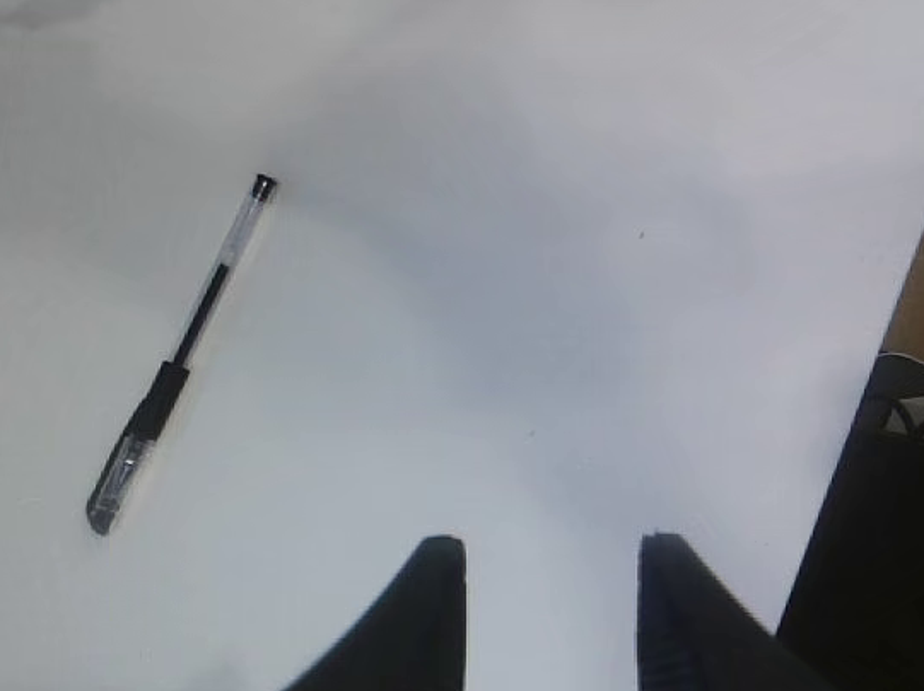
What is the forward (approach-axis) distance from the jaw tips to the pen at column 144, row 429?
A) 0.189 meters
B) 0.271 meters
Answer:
A) 0.189 meters
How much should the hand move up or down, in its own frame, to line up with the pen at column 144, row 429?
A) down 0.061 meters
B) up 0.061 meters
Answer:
A) down 0.061 meters
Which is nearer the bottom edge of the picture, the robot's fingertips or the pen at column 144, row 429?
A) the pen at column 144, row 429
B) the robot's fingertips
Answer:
B) the robot's fingertips
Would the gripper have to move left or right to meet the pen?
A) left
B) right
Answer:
A) left
